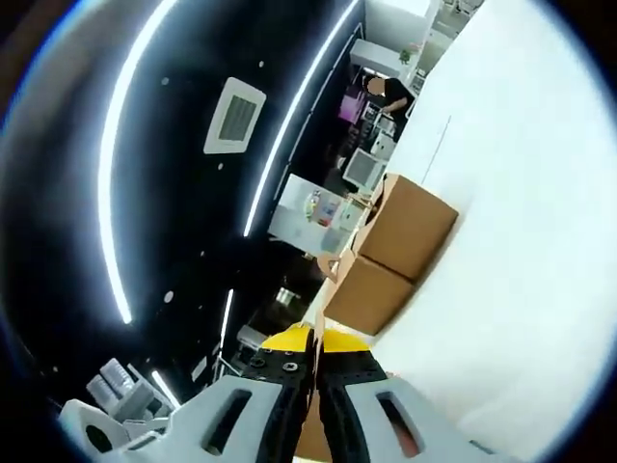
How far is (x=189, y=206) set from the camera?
226.1 cm

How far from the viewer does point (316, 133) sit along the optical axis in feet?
16.196

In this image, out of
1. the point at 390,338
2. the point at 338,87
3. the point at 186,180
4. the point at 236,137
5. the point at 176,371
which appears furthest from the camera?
the point at 338,87

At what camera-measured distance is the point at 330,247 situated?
11.123ft

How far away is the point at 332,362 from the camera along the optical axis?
71 millimetres

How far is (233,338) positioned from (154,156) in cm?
507.6

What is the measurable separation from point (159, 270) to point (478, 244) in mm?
3003

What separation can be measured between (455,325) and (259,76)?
9.822 feet

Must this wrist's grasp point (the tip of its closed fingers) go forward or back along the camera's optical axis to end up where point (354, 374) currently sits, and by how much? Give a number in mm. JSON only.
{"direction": "back", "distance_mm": 66}

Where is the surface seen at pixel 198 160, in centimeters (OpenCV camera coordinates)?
(-134.3, -83.2, 199.4)

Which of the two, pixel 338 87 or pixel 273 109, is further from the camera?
pixel 338 87

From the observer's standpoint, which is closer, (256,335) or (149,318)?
(149,318)

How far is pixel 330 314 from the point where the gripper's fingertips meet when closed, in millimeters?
127

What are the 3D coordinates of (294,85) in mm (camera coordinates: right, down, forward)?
(-330, -2552, 2865)

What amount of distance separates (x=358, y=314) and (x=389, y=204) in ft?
0.459

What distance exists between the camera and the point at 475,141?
17.8 centimetres

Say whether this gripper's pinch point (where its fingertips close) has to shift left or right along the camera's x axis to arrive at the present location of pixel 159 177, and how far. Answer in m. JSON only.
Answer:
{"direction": "left", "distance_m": 1.563}

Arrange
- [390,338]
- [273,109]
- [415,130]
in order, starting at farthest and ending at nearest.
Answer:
1. [273,109]
2. [415,130]
3. [390,338]

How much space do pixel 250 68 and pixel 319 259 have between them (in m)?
2.662

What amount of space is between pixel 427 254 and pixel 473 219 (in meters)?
0.068

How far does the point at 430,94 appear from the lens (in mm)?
500

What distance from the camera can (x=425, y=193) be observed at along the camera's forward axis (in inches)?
7.29

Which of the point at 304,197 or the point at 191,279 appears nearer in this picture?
the point at 191,279

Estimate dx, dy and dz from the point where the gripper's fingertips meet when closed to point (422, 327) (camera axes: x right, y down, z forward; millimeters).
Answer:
(92, 35, 29)

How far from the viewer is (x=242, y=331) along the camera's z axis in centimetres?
483.1

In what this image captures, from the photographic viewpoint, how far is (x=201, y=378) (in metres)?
4.067

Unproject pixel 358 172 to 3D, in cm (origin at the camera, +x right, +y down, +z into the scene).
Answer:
(56.3, -75.5, 245.1)
